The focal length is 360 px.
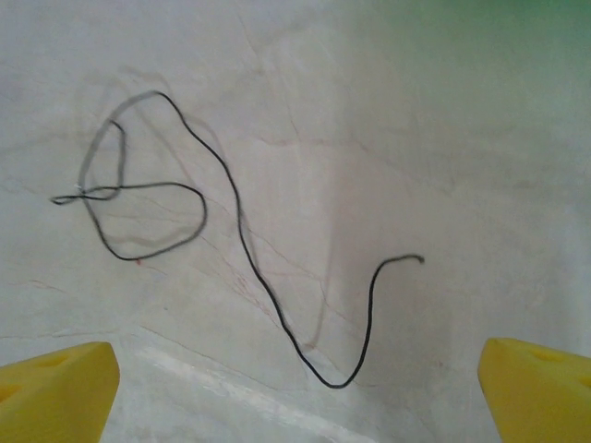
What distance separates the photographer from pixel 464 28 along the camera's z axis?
0.705ft

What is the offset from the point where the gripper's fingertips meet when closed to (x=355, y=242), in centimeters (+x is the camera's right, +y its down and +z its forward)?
(3.6, -2.4, 11.9)

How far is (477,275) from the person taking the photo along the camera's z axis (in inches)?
7.65

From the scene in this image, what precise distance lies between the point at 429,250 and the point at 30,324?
0.275 metres

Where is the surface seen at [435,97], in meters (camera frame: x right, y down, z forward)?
(0.085, -0.074, 0.213)

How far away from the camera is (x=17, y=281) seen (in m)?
0.265

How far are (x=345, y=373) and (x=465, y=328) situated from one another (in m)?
0.069

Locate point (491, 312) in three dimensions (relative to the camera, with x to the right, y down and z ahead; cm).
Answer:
(10.6, 4.7, 19.0)

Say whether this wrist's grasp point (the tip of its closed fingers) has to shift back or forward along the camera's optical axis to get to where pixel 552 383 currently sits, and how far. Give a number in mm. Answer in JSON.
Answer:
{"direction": "back", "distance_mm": 24}

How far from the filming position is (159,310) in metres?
0.235

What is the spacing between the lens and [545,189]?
0.193 m

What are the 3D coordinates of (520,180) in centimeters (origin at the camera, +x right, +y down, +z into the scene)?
(12.5, -2.3, 19.6)

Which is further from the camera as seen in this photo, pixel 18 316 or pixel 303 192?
pixel 18 316

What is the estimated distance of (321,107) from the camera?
229 millimetres

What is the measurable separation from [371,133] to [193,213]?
0.409 ft

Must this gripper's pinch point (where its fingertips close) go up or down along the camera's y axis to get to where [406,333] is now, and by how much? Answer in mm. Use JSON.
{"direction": "down", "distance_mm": 26}

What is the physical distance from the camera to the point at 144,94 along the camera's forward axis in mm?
262

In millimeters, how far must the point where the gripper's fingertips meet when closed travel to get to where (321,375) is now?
126

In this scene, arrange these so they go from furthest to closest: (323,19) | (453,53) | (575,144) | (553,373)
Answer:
(323,19) > (453,53) > (575,144) > (553,373)

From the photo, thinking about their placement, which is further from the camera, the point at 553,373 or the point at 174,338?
the point at 174,338

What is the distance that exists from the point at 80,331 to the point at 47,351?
0.098ft

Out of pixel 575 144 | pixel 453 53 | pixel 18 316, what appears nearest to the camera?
pixel 575 144

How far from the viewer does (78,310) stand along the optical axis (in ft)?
0.820

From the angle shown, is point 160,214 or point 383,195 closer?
point 383,195

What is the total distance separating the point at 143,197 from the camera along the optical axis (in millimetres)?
250

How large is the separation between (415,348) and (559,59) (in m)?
0.179

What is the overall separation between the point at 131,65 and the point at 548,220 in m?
0.291
